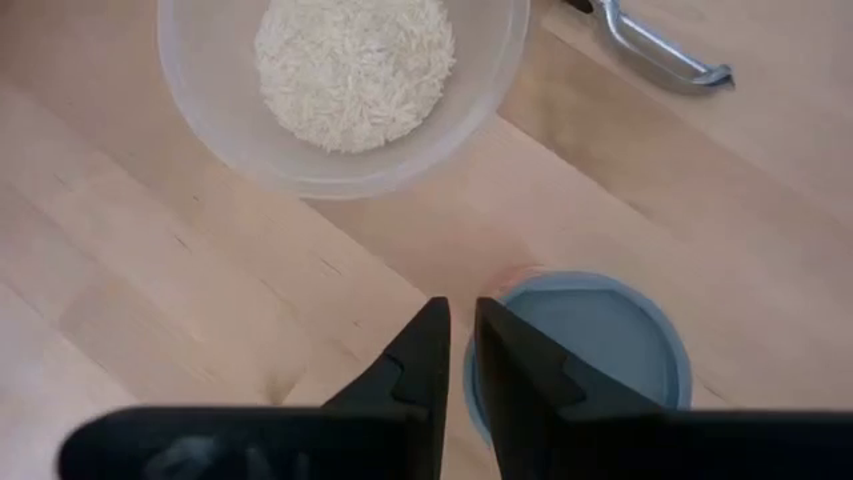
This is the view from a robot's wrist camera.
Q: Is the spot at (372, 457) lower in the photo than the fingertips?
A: yes
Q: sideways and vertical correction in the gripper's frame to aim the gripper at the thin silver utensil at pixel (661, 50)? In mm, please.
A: right 99mm, up 69mm
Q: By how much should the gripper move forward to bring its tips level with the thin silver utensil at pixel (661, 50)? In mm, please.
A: 124mm
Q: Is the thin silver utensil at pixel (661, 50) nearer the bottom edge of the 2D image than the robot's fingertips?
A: no
